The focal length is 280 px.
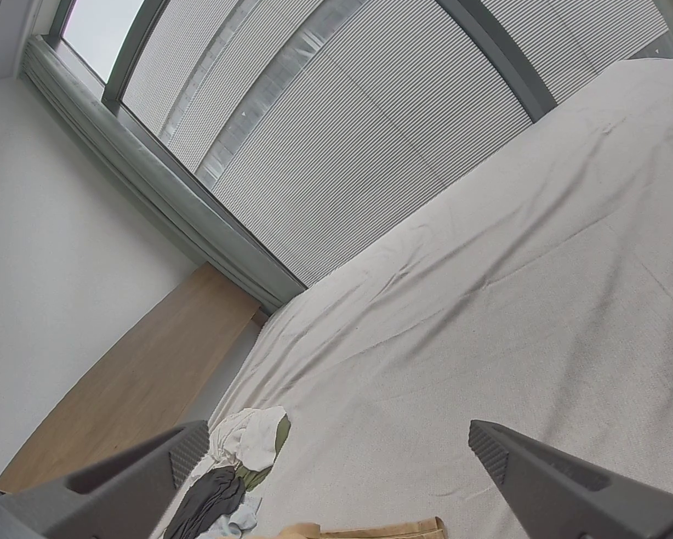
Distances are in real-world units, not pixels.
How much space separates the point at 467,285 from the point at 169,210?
4.653 ft

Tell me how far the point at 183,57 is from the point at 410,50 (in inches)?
41.45

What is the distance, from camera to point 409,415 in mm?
359

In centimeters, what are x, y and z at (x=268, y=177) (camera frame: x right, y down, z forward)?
(-32.7, -44.3, 131.1)

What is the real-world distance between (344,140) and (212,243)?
0.814 m

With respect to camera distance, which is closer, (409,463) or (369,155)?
(409,463)

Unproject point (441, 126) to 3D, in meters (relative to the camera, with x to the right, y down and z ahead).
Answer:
(0.419, -0.572, 1.028)

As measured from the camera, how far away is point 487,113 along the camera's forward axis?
95.7cm

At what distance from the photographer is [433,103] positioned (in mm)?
994

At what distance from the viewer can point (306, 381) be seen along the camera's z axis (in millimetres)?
657

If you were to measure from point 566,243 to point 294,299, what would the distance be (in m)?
1.229

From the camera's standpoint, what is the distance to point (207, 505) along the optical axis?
17.78 inches

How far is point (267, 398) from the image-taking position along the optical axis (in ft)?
2.454

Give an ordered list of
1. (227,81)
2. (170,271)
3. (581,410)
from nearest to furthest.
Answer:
(581,410) < (227,81) < (170,271)

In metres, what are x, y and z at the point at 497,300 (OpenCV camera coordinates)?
(0.245, 0.045, 0.392)

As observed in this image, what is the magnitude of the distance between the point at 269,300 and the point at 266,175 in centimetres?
64.9

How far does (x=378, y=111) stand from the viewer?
1.061 m

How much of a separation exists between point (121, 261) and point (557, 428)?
161.4 cm

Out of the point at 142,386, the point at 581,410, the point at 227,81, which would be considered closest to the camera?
the point at 581,410

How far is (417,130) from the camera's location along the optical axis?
3.471ft

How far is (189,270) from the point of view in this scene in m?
1.453

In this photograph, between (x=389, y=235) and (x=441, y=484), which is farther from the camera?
(x=389, y=235)

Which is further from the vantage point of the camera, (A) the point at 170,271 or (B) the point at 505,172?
(A) the point at 170,271
